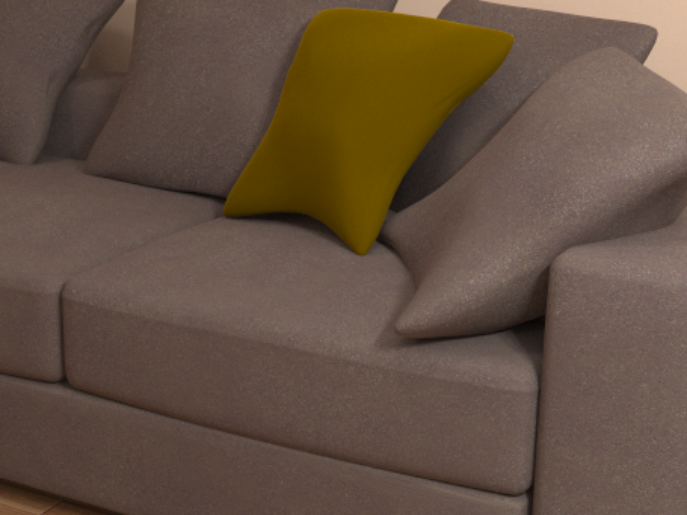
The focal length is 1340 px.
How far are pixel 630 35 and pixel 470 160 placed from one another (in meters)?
0.46

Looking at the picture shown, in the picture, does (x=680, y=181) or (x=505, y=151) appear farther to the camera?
(x=505, y=151)

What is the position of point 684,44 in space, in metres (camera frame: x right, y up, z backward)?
(0.87, 0.54, -3.48)

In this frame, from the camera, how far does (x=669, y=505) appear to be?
2.24 m

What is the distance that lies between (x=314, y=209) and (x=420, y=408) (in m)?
0.70

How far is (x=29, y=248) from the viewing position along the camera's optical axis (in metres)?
2.90

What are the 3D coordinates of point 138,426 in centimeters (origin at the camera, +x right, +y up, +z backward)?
(-42, -35, -272)

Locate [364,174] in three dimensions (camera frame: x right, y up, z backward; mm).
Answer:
(44, 176, -2846)

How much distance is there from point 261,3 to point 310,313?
43.9 inches

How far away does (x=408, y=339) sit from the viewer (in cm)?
243

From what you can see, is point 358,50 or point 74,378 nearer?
point 74,378

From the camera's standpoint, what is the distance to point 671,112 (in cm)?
230

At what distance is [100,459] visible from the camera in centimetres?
279

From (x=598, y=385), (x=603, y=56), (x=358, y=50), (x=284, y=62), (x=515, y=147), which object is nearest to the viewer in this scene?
(x=598, y=385)

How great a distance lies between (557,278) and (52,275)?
109 centimetres

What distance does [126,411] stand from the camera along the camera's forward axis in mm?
2727

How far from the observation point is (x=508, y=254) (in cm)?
230

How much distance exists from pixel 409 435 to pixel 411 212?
0.57 meters

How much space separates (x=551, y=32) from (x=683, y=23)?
0.64m

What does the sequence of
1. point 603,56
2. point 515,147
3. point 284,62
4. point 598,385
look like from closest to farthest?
1. point 598,385
2. point 515,147
3. point 603,56
4. point 284,62

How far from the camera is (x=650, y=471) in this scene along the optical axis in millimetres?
2241

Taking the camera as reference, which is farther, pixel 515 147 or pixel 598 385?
pixel 515 147

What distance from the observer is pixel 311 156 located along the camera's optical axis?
2.92 m
